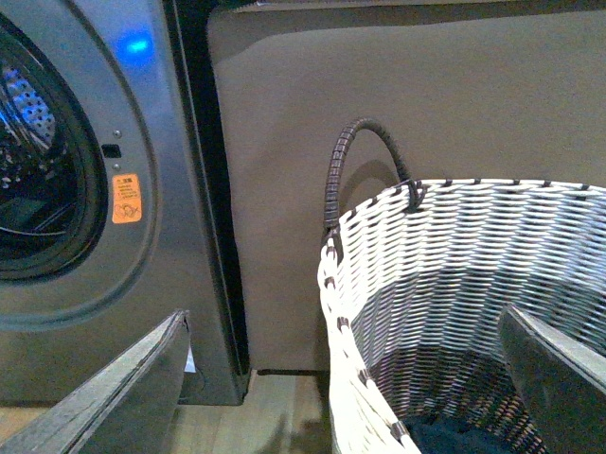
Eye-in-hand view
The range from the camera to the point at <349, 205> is 450 millimeters.
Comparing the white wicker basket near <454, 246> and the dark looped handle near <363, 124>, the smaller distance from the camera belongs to the dark looped handle.
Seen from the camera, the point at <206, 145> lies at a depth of 421 millimeters.
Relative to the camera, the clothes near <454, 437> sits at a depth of 545 millimeters.
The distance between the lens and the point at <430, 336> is 532 millimeters.
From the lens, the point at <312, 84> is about 379 millimeters away.
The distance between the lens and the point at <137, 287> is 497 millimeters.
